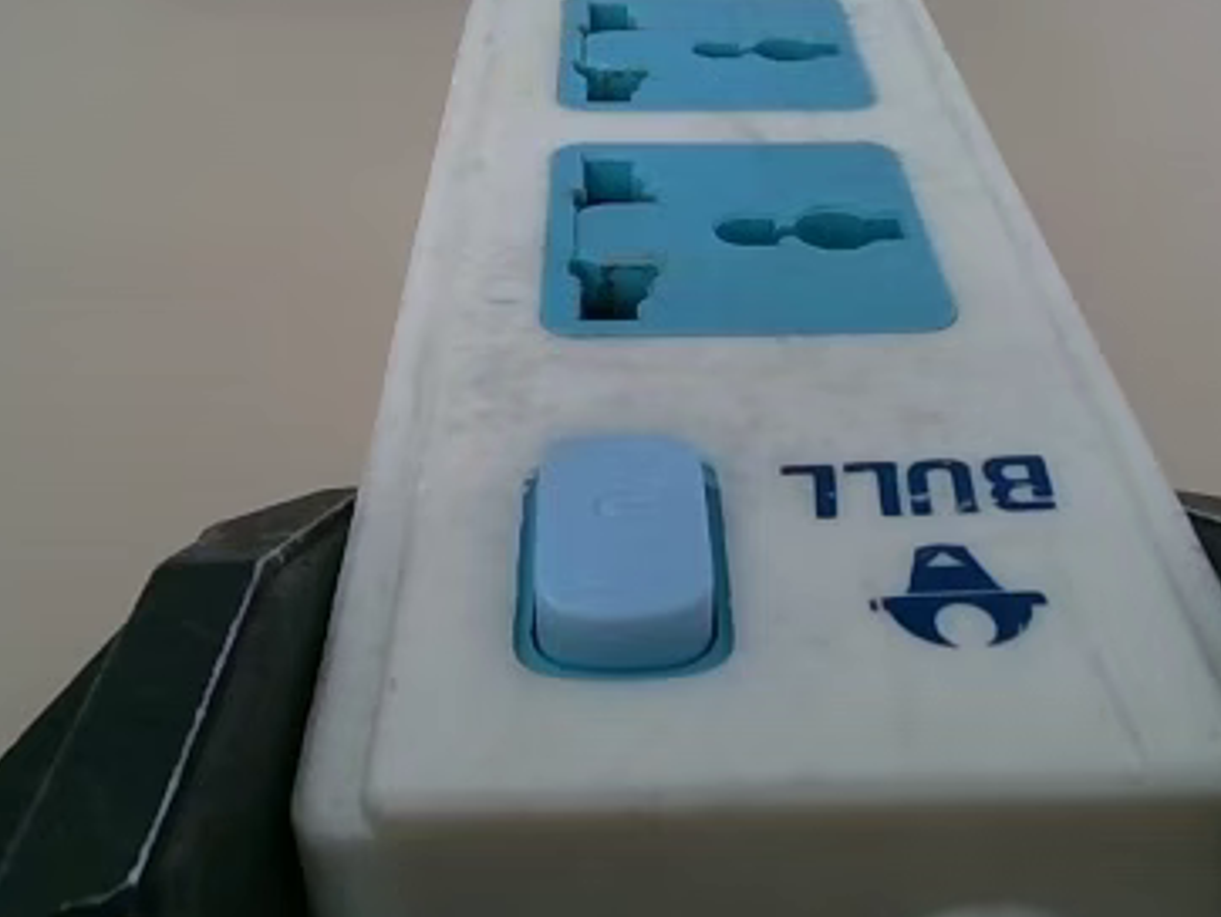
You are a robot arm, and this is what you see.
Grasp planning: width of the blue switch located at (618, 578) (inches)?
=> Approx. 0.4 in.
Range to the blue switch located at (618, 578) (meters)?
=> Approx. 0.073 m.
